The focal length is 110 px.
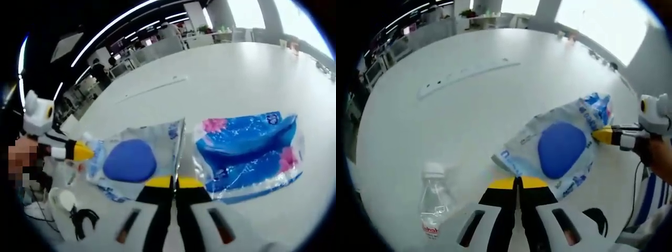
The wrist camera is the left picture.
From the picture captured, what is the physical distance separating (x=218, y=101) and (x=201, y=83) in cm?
8.8

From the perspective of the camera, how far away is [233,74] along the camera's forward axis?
234 millimetres

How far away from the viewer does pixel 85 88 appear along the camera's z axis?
3.749 meters

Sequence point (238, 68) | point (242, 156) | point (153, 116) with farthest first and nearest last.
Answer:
point (238, 68) > point (153, 116) > point (242, 156)

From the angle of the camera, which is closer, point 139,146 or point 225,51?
point 139,146

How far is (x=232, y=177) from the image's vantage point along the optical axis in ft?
0.303

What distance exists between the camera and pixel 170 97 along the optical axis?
258 mm

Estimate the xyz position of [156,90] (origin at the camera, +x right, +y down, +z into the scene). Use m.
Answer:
(-0.050, -0.112, 0.317)

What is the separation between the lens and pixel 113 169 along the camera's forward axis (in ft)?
0.511

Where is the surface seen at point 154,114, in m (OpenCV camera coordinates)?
(-0.041, -0.029, 0.235)

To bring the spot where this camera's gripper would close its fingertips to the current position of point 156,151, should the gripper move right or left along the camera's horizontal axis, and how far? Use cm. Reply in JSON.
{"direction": "left", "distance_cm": 3.5}

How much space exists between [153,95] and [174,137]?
0.650ft

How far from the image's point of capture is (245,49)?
37.5cm

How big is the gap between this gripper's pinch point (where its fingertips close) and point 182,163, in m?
0.013

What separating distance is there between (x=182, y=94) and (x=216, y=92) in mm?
76

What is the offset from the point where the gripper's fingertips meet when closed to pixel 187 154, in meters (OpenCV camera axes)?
(0.008, -0.020, 0.014)

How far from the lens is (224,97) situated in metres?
0.191

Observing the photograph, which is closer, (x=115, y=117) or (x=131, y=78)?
(x=115, y=117)

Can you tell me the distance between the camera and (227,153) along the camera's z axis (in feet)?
0.319

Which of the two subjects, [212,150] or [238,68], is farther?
[238,68]

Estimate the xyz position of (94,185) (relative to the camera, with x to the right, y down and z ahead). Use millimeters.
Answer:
(-161, 119, 159)

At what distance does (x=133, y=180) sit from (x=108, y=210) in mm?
78

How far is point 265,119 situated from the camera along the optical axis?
0.114 meters

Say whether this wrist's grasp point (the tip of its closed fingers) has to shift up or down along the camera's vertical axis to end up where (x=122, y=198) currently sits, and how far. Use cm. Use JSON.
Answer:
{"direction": "down", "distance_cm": 4.5}

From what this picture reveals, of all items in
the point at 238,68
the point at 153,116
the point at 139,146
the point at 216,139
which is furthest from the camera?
the point at 238,68

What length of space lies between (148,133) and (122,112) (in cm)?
18.5

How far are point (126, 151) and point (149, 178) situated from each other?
72 mm
